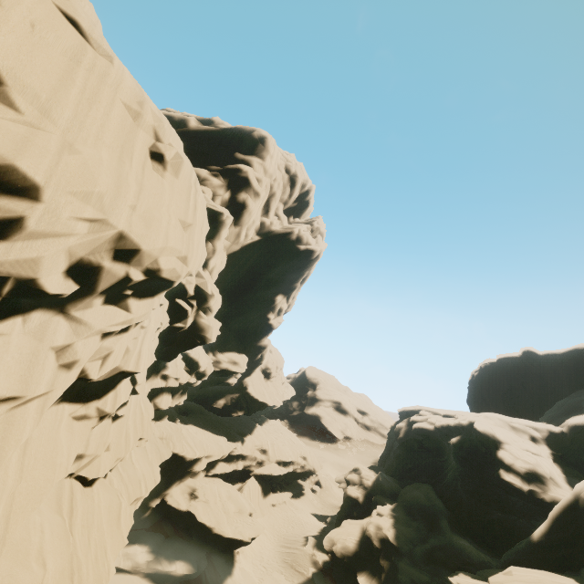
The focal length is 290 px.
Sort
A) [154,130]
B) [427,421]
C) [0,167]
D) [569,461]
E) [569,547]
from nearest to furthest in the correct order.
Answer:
[0,167], [154,130], [569,547], [569,461], [427,421]

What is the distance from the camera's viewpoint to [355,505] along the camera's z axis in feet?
114

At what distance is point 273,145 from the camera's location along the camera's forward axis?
32.9 meters

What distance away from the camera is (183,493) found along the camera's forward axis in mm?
29719

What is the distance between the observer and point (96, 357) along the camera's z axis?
30.9 feet

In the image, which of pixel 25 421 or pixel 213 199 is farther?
pixel 213 199

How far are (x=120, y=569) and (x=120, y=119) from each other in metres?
33.6

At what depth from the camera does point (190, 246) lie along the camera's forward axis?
12062 mm

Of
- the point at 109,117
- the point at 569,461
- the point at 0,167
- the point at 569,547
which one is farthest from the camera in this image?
the point at 569,461

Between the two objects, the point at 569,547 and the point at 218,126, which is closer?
the point at 569,547

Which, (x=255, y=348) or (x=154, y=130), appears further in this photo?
(x=255, y=348)

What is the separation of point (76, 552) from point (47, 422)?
4699 millimetres

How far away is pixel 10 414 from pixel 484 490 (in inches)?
1428

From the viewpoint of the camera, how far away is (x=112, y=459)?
518 inches

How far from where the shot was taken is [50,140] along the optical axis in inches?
299

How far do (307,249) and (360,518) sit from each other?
106 ft

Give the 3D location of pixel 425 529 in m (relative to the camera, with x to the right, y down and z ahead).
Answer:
(12.77, 22.70, 27.89)

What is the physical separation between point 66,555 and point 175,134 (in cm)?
1599

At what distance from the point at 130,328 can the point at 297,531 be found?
39726mm

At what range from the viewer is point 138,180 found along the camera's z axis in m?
9.93

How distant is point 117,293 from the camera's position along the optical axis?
968 centimetres

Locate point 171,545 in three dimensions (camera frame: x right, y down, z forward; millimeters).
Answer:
(-11102, 23251, 26812)

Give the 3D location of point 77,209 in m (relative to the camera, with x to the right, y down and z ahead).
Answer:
(-5.49, -2.11, 7.46)
